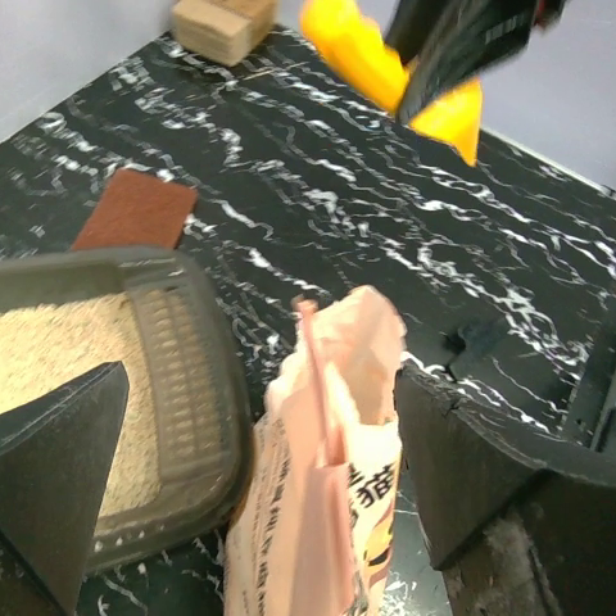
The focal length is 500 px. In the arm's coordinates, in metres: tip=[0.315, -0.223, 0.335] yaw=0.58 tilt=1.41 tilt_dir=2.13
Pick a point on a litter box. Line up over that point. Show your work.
Litter box: pixel (179, 372)
Spot straight below the gripper: (227, 516)
Offset right in the image ≈ -0.044 m
Offset up in the image ≈ 0.105 m
Image right, in the arm's axes = (cos(yaw), sin(yaw)) = (cos(0.58), sin(0.58)) = (0.836, 0.548)
Image up, in the arm's axes = (-sin(yaw), cos(yaw)) = (-0.548, 0.836)
Move = offset right × image right + offset up × image up = -0.044 × (0.836, 0.548) + 0.105 × (-0.548, 0.836) = (-0.094, 0.064) m
Target = tip + move = (0.315, -0.223) + (-0.094, 0.064) = (0.221, -0.159) m
Length of the move = √((-0.094)² + 0.064²) = 0.114 m
Lined up already (within 0.02 m)? 0.114 ≥ 0.02, so no
